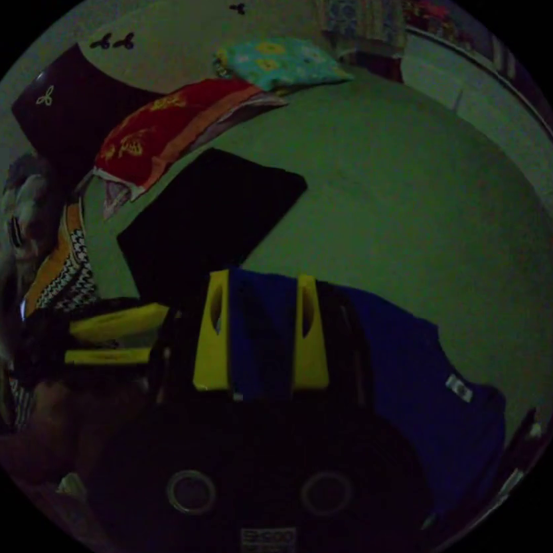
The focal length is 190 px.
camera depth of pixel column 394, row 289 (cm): 28.3
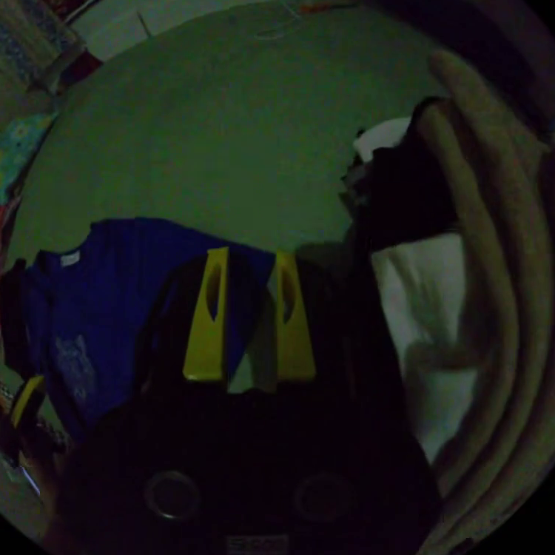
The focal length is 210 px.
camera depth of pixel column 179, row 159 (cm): 27.9
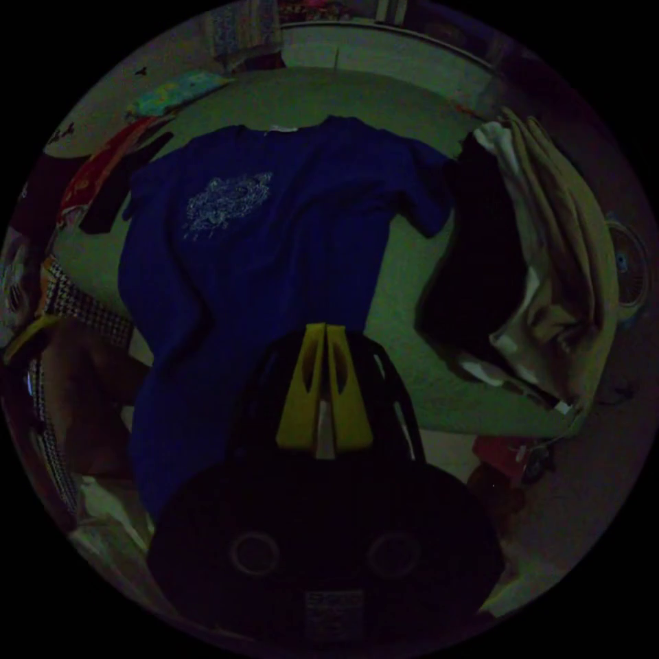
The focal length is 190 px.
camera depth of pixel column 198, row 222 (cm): 19.7
